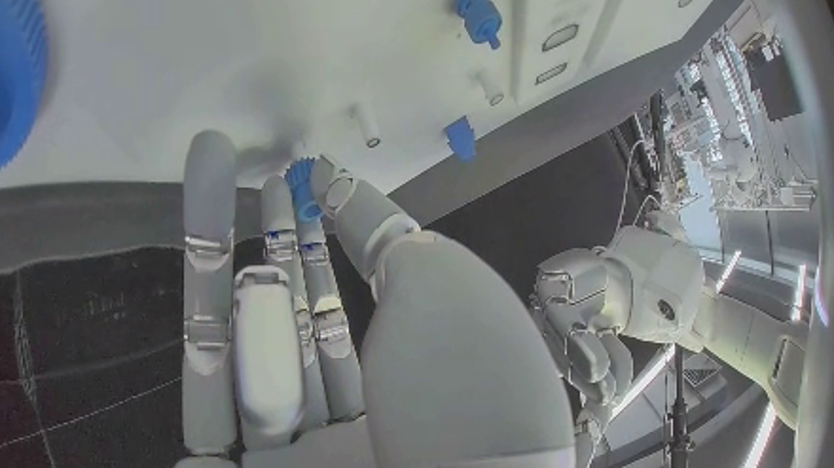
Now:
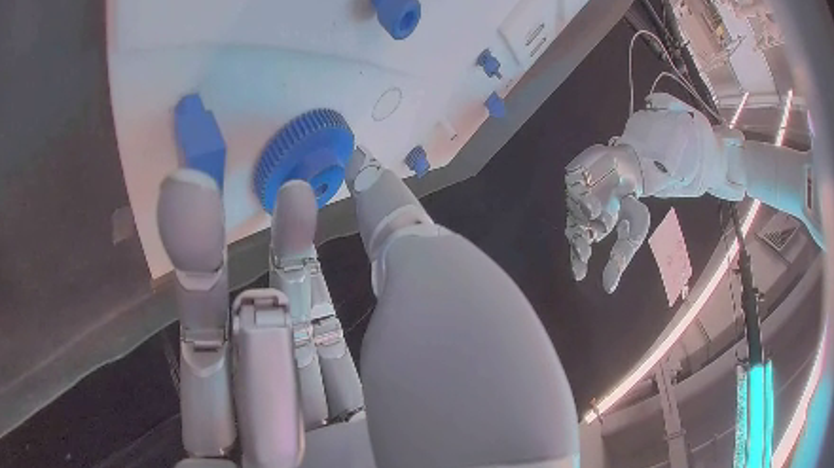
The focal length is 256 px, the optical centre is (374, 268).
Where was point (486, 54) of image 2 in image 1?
out of view
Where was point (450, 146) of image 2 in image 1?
[378, 176]
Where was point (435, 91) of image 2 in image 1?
[342, 2]
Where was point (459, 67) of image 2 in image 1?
out of view
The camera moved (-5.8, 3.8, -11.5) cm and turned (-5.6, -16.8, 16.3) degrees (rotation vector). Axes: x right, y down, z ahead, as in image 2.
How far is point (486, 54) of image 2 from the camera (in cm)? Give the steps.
In image 1: out of view, so can't triangulate
Depth by eye ≈ 16.6 cm
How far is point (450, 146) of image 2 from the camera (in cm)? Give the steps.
In image 1: (378, 176)
Lens distortion: too large to triangulate
Depth by eye ≈ 32.3 cm
